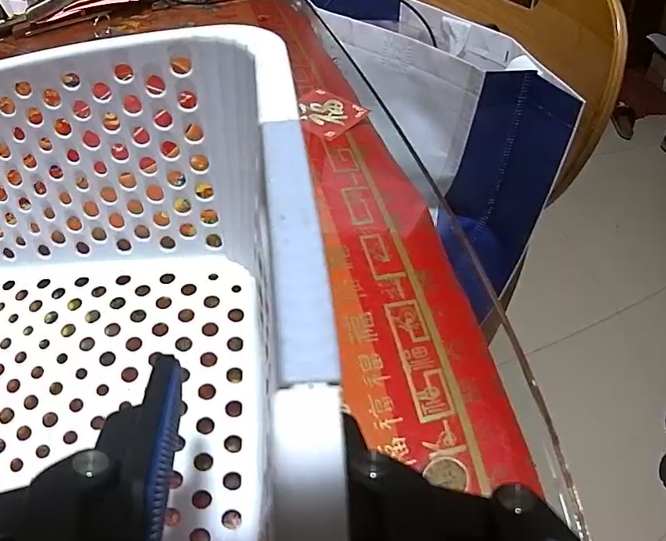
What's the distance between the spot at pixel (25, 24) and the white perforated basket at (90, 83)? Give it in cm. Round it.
Roughly 46 cm.

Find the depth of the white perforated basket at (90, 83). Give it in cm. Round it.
Roughly 16 cm.

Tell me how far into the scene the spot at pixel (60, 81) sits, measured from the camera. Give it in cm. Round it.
About 16 cm from the camera.

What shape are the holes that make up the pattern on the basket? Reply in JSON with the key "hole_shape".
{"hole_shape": "round"}

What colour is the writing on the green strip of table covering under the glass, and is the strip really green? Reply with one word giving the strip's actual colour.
Red

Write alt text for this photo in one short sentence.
A robot gripper holds the side of a plastic basket over a glass-topped table with a festive covering.

